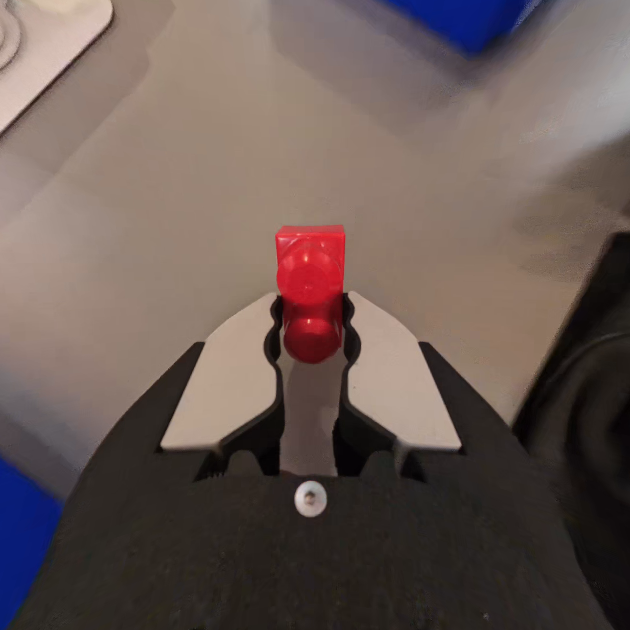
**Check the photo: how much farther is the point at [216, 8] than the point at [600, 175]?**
1.5 in

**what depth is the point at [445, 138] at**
9.0 in

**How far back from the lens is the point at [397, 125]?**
9.2 in

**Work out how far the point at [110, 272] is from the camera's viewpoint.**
8.5 in

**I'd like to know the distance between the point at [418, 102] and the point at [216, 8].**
8.7 in

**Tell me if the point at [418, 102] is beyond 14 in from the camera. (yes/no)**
no

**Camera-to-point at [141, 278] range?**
8.4 in

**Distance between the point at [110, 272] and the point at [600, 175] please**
16.2 in

